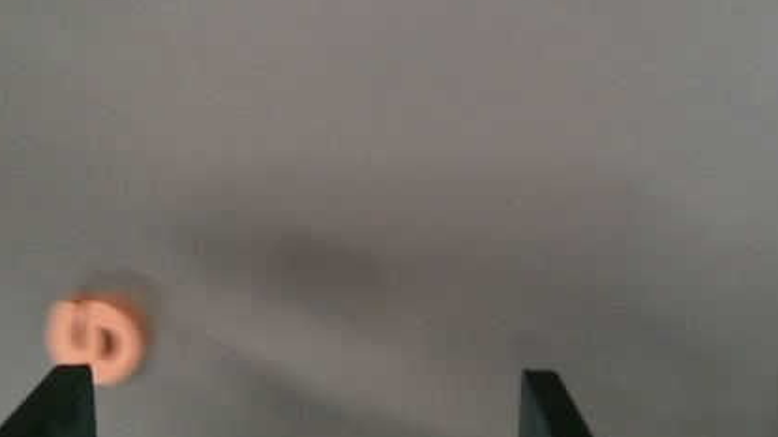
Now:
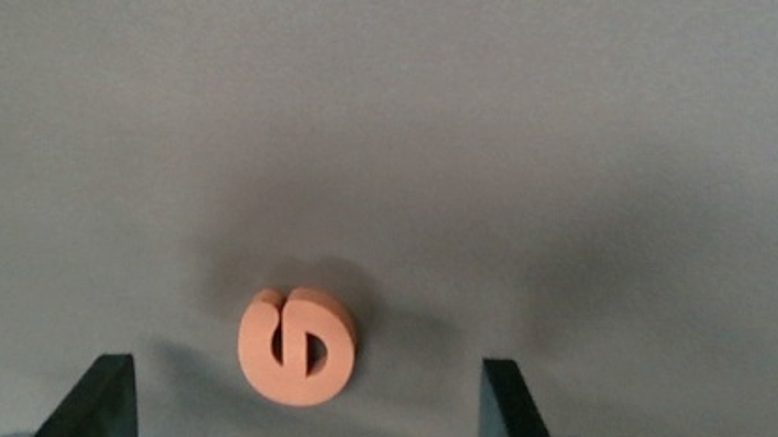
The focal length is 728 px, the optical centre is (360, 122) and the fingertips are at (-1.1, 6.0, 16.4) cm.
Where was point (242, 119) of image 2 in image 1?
[63, 161]
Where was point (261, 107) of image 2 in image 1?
[77, 153]
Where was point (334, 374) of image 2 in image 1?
[121, 358]
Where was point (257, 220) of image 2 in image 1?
[70, 238]
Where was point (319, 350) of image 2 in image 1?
[112, 339]
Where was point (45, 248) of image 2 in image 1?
out of view
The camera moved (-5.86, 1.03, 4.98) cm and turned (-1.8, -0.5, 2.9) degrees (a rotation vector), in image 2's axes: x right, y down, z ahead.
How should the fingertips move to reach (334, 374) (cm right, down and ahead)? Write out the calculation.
Match in image 1: (121, 358)
Lens distortion: small
With the camera's turn undone = (121, 358) rotated by (1.8, 0.5, -2.9) degrees = (142, 344)
Disparity in x = 142 - 334 = -192 px
Pixels from centre = 142 - 360 = -218 px
Depth = (focal length × move right - pixels from centre × move ahead) / disparity = (728 × (-5.86) - (-218) × 4.98) / (-192) = (-4266.08 - (-1085.64)) / (-192) = -3180.44 / (-192) = 16.6 cm
Right of the camera = (x - centre x) × depth / focal length = (334 - 360) × 16.6 / 728 = -0.6 cm
Down from the camera = (y - centre y) × depth / focal length = (374 - 122) × 16.6 / 728 = 5.7 cm
Offset = (right, down, depth) - fingertips = (-0.6, 5.7, 16.6) - (-1.1, 6.0, 16.4) = (0.5, -0.3, 0.2) cm
Is that point where the fingertips would close? yes
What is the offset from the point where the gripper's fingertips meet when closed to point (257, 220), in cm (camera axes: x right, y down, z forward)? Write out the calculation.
Match in image 1: (70, 238)
Lens distortion: small
With the camera's turn undone = (70, 238) rotated by (1.8, 0.5, -2.9) degrees = (84, 229)
Disparity in x = 84 - 257 = -173 px
Pixels from centre = 84 - 360 = -276 px
Depth = (focal length × move right - pixels from centre × move ahead) / disparity = (728 × (-5.86) - (-276) × 4.98) / (-173) = (-4266.08 - (-1374.48)) / (-173) = -2891.6 / (-173) = 16.7 cm
Right of the camera = (x - centre x) × depth / focal length = (257 - 360) × 16.7 / 728 = -2.4 cm
Down from the camera = (y - centre y) × depth / focal length = (220 - 122) × 16.7 / 728 = 2.2 cm
Offset = (right, down, depth) - fingertips = (-2.4, 2.2, 16.7) - (-1.1, 6.0, 16.4) = (-1.3, -3.8, 0.3) cm
Is that point where the fingertips would close? no
